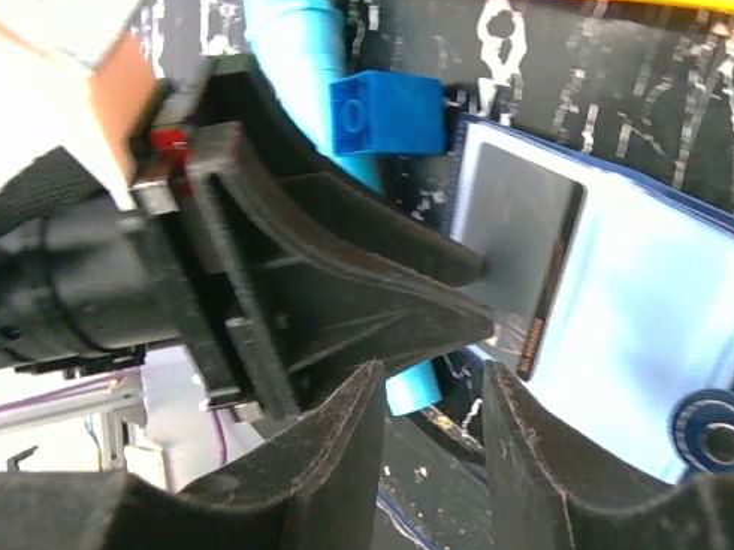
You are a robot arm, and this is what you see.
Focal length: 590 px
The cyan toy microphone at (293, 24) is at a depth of 282 millimeters.
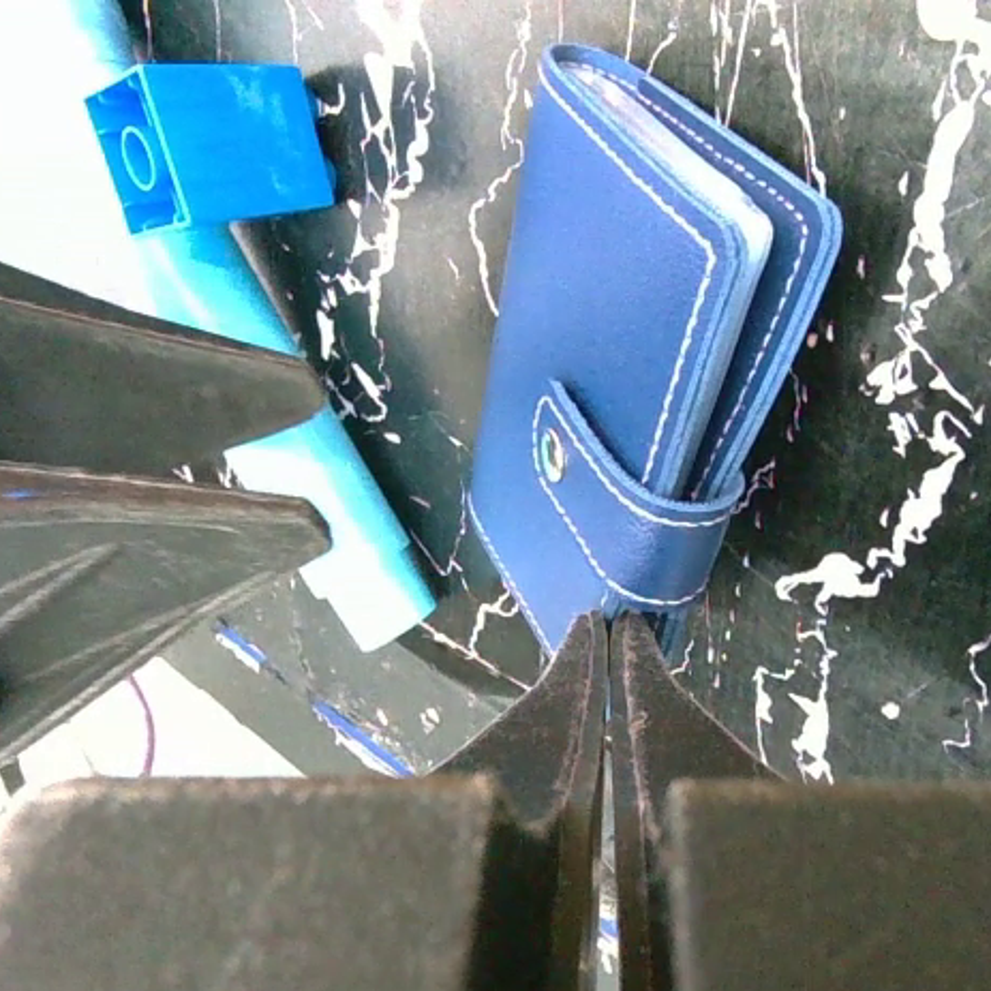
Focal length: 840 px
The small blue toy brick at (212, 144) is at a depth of 183 millimeters.
